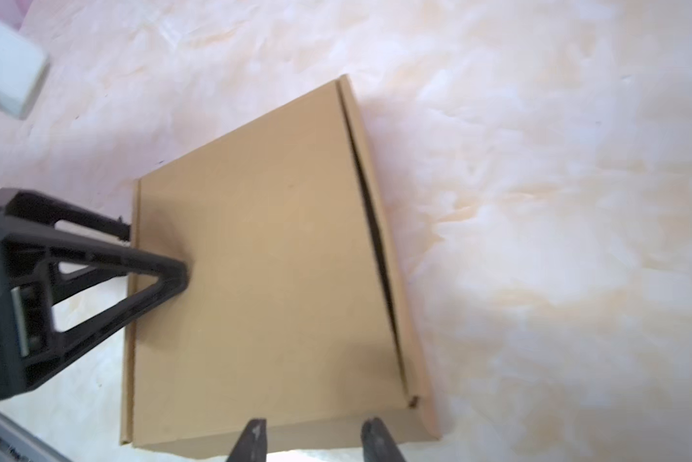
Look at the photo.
<question>Tell me whether the box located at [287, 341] sits left of the fingers. Write 1 for yes and 0 for no.</question>
<answer>1</answer>
